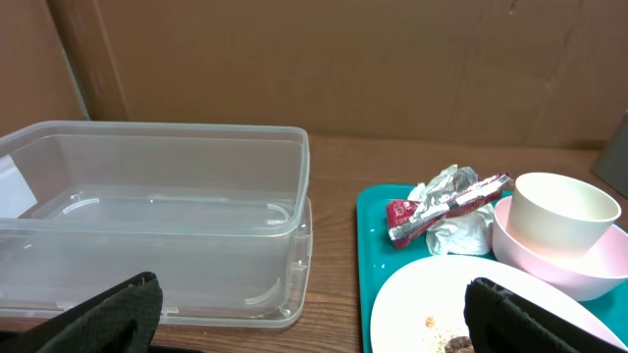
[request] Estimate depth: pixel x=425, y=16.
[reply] 19.7in.
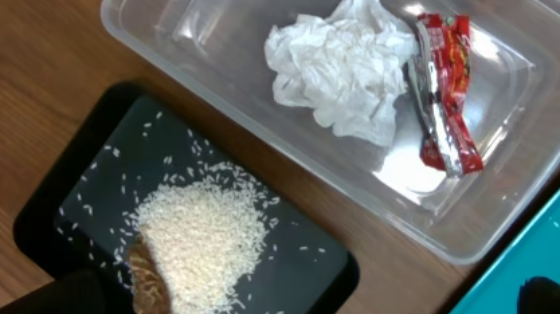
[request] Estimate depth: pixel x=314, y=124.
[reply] 15.5in.
